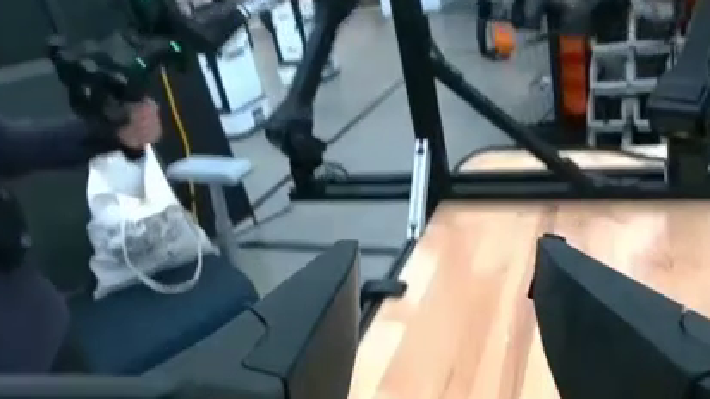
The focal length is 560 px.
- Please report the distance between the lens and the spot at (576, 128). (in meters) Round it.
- Estimated at 2.94 meters.
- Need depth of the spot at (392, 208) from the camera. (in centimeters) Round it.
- The depth is 93 centimeters.
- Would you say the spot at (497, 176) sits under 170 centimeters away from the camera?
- Yes
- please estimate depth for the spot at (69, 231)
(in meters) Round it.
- About 1.51 meters.
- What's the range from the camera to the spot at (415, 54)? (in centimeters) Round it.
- Depth: 79 centimeters.
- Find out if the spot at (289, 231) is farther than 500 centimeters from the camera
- No
